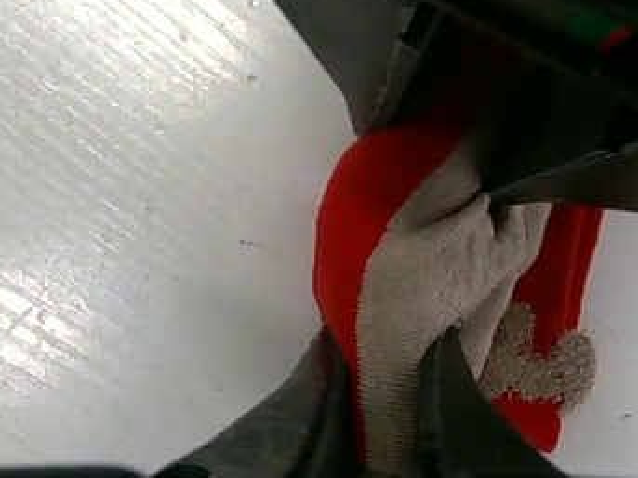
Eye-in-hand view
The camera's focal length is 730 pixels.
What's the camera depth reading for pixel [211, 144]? ~15.7 cm
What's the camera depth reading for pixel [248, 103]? ~15.8 cm
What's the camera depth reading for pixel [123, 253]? ~15.5 cm
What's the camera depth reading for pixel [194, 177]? ~15.7 cm
